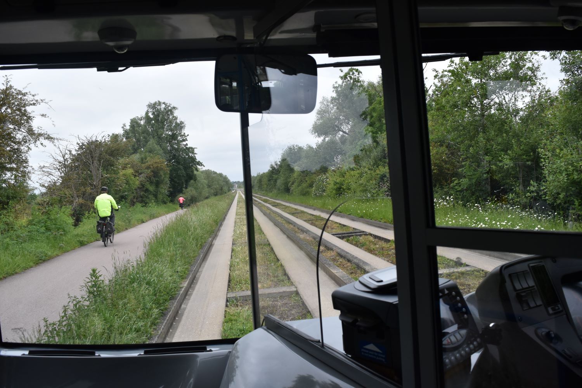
How much is the distance from the point at (524, 87) to the black cable near (319, 249)?
Answer: 0.62 metres
Say the depth of the mirror housing.
Answer: 1.53 metres
How far away from the viewer does the black cable near (319, 249) sit?
Answer: 1.30 metres
Which has the larger distance to the camera, the point at (122, 58) or the point at (337, 189)?
Answer: the point at (122, 58)
camera to the point at (524, 87) distance pls
Answer: 0.87 metres
